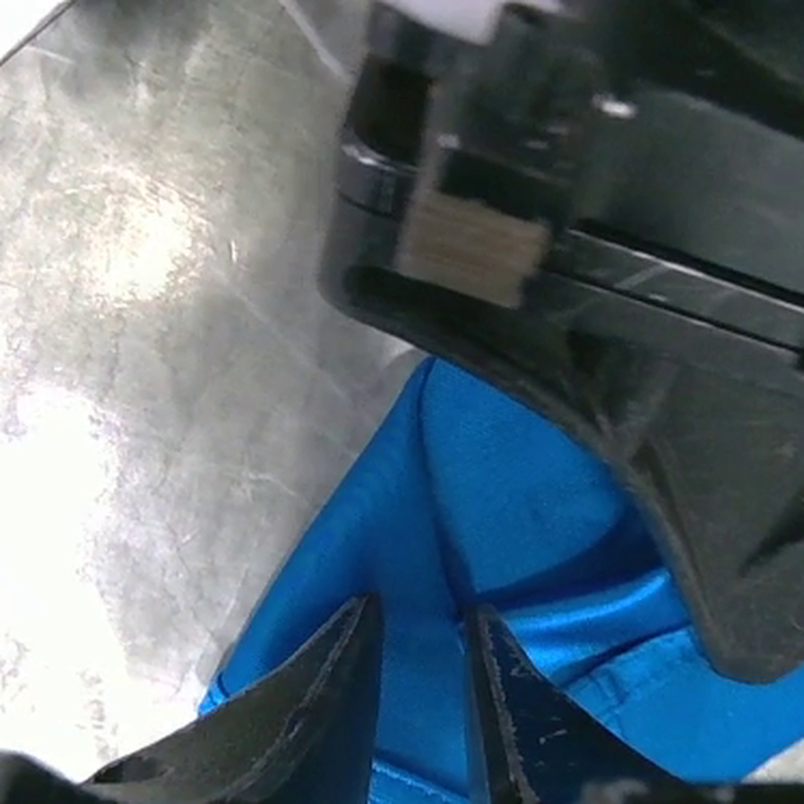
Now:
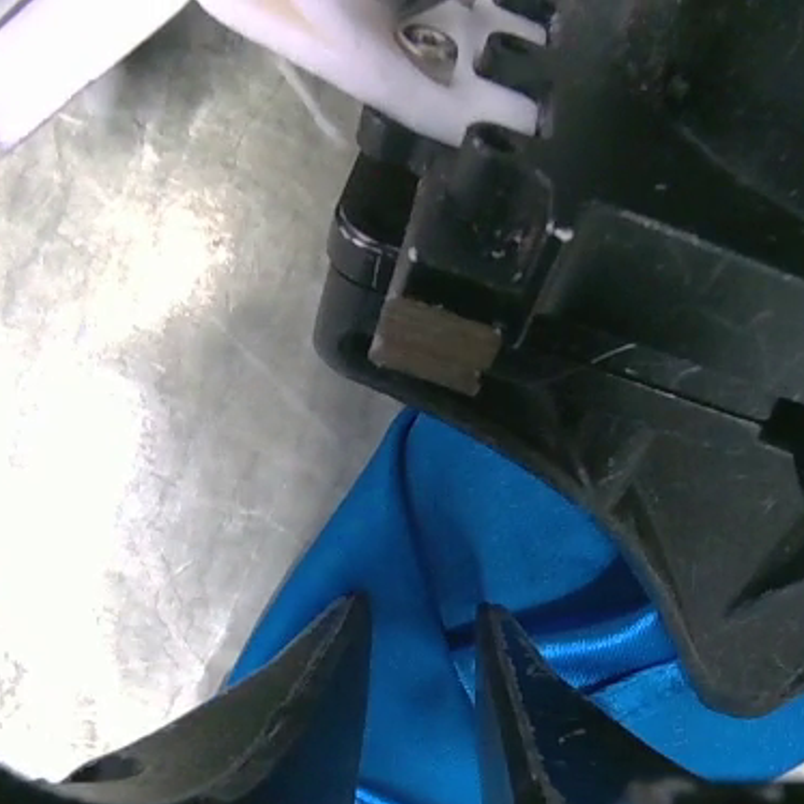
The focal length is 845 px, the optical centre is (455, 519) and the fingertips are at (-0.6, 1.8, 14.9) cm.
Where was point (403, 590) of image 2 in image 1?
[420, 552]
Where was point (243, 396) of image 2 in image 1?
[249, 353]
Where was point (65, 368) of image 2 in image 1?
[60, 327]
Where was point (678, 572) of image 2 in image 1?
[691, 530]
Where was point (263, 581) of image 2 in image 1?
[273, 548]
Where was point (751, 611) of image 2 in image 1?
[767, 568]
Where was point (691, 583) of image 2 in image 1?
[704, 542]
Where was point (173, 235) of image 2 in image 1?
[171, 181]
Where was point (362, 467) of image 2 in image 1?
[376, 425]
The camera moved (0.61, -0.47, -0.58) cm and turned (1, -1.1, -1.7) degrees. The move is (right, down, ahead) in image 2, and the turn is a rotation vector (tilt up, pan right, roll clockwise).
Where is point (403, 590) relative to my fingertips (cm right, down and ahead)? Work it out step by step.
In image 1: (420, 552)
Lens distortion: small
Without the rotation = (420, 552) rotated by (-1, 1.1, 1.7) degrees = (435, 566)
Parallax in x = 435 - 403 = 32 px
Pixels from centre = 435 - 455 = -20 px
Depth = (focal length * move right - pixels from centre * move ahead) / parallax = (845 * 0.61 - (-20) * (-0.58)) / 32 = (515.45 - 11.6) / 32 = 503.85 / 32 = 15.7 cm
Right of the camera = (x - centre x) * depth / focal length = (403 - 455) * 15.7 / 845 = -1.0 cm
Down from the camera = (y - centre y) * depth / focal length = (590 - 519) * 15.7 / 845 = 1.3 cm
From the fingertips = (right, down, depth) - fingertips = (-1.0, 1.3, 15.7) - (-0.6, 1.8, 14.9) = (-0.4, -0.5, 0.8) cm
Between the fingers? maybe
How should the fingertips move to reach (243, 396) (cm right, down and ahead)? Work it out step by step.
In image 1: (249, 353)
Lens distortion: small
Without the rotation = (249, 353) rotated by (-1, 1.1, 1.7) degrees = (272, 363)
Parallax in y = 363 - 396 = -33 px
Pixels from centre = 363 - 519 = -156 px
Depth = (focal length * move down - pixels from centre * move ahead) / parallax = (845 * (-0.47) - (-156) * (-0.58)) / (-33) = (-397.15 - 90.48) / (-33) = -487.63 / (-33) = 14.8 cm
Right of the camera = (x - centre x) * depth / focal length = (243 - 455) * 14.8 / 845 = -3.7 cm
Down from the camera = (y - centre y) * depth / focal length = (396 - 519) * 14.8 / 845 = -2.2 cm
From the fingertips = (right, down, depth) - fingertips = (-3.7, -2.2, 14.8) - (-0.6, 1.8, 14.9) = (-3.1, -4.0, -0.1) cm
Between the fingers? no
